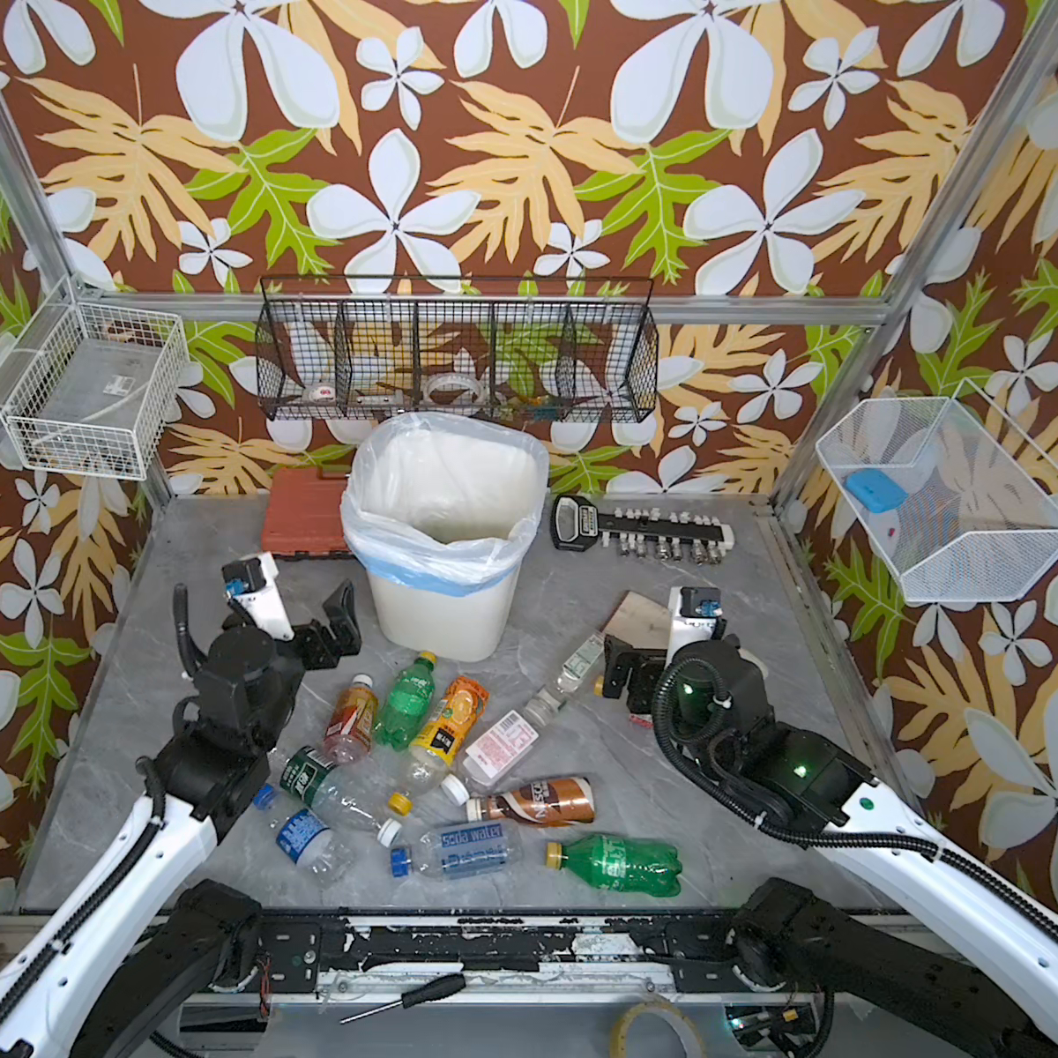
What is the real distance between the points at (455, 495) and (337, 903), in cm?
58.1
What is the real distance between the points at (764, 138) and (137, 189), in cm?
78.5
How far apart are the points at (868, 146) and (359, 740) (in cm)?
98.7
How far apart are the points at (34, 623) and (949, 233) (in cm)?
131.9
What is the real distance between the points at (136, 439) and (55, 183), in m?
0.370
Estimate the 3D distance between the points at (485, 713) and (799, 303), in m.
0.759
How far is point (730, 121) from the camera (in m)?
0.767
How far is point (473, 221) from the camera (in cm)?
86.1
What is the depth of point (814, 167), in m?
0.810
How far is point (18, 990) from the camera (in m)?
0.411
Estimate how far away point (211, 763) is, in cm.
54.9
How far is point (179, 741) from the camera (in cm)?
58.1
